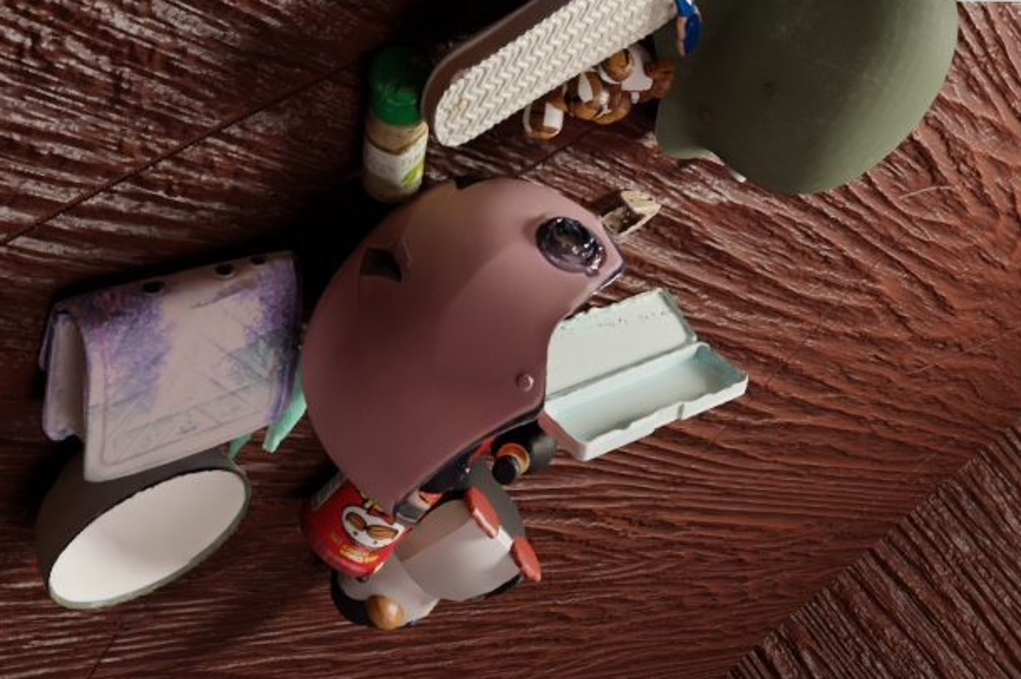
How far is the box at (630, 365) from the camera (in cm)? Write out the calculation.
Endpoints: (539, 424), (714, 350)
Physical size: about 16.7 cm
Size in pixels = sqrt((714 - 539)^2 + (424 - 350)^2) = 190 px
Focal length: about 1540 px
Depth = focal length * physical size / size in pixels = 1540 * 16.7 / 190 = 135.4 cm
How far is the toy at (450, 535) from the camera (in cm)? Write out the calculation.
Endpoints: (332, 596), (520, 517)
Physical size: about 19.1 cm
Size in pixels = sqrt((520 - 332)^2 + (596 - 517)^2) = 204 px
Depth = focal length * physical size / size in pixels = 1540 * 19.1 / 204 = 144.2 cm
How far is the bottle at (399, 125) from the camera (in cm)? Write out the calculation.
Endpoints: (400, 46), (392, 203)
Physical size: about 9.7 cm
Size in pixels = sqrt((400 - 392)^2 + (203 - 46)^2) = 157 px
Depth = focal length * physical size / size in pixels = 1540 * 9.7 / 157 = 95.1 cm
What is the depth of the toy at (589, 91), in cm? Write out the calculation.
Endpoints: (525, 137), (669, 59)
Physical size: about 11.0 cm
Size in pixels = sqrt((669 - 525)^2 + (137 - 59)^2) = 164 px
Depth = focal length * physical size / size in pixels = 1540 * 11.0 / 164 = 103.3 cm
